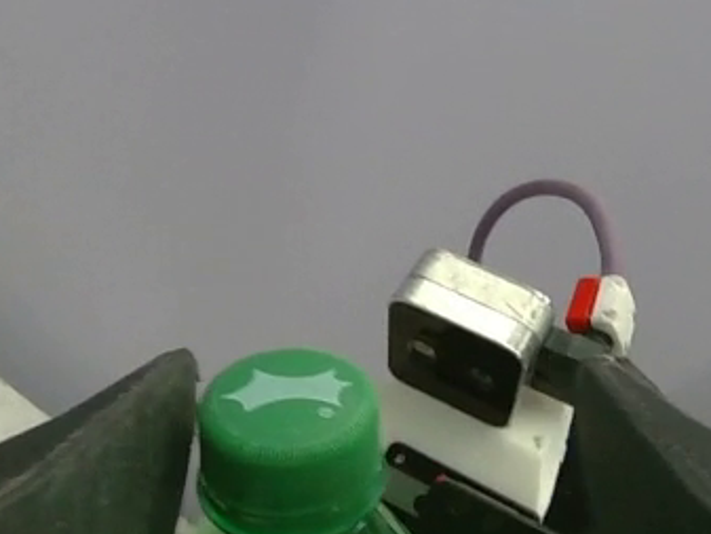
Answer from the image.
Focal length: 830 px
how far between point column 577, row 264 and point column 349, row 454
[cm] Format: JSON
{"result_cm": 58.0}
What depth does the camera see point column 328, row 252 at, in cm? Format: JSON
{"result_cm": 70.1}
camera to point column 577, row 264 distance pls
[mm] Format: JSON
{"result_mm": 686}
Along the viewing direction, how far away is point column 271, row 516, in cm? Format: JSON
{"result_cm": 13.8}
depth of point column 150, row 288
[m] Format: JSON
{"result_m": 0.726}
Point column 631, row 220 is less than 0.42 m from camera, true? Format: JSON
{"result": false}
